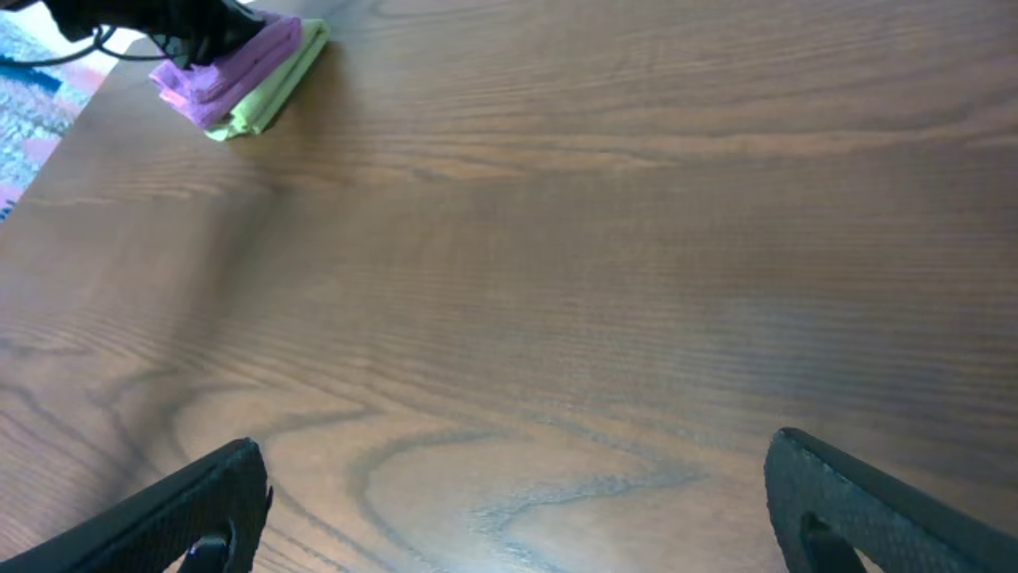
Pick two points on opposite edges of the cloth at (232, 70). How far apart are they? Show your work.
Actual size ≈ 15.4 cm
Edge pixels: (169, 104), (299, 34)
Size in the image = √((299 - 169)² + (104 - 34)²) = 148 px
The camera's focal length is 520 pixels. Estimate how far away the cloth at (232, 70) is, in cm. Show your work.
Depth = focal length × actual size / size in the image = 520 × 15.4 / 148 = 54.1 cm
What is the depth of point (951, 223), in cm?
24.0
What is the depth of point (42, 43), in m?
0.99
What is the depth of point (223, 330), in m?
0.43
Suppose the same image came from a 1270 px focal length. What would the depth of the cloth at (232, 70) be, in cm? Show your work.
Depth = focal length × actual size / size in the image = 1270 × 15.4 / 148 = 132.1 cm
